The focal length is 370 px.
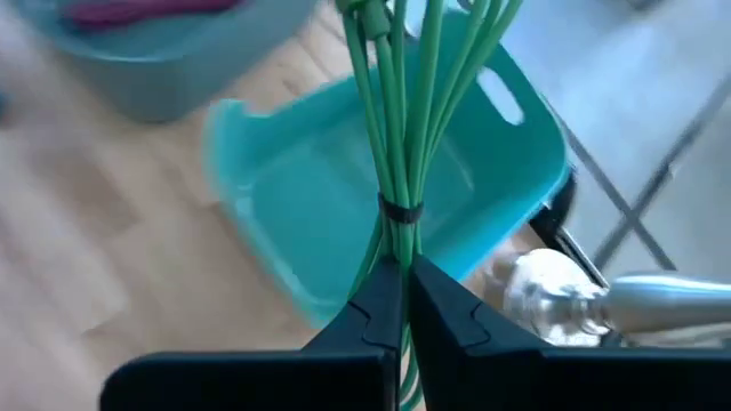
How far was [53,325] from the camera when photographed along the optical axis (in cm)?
26.1

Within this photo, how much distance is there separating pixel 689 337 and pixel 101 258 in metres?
0.442

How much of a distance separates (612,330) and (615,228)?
1706 millimetres

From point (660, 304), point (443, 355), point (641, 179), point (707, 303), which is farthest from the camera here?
point (641, 179)

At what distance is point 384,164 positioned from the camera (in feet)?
0.322

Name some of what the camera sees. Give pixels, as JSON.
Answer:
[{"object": "bundled green USB cable", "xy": [393, 103]}]

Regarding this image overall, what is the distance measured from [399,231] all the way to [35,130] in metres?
0.338

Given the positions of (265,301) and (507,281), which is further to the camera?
(507,281)

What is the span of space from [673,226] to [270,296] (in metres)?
2.278

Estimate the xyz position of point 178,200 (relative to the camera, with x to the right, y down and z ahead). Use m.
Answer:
(-0.166, -0.005, 0.314)

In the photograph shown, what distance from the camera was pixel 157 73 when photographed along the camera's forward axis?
232 mm

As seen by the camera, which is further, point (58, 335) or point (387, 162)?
point (58, 335)

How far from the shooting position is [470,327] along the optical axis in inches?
2.52

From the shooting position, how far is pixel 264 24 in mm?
290

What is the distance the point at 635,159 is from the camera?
192.6 cm

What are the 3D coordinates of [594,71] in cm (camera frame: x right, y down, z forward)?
(120.2, -73.0, 198.9)

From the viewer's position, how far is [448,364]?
0.064m

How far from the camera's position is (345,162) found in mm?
376
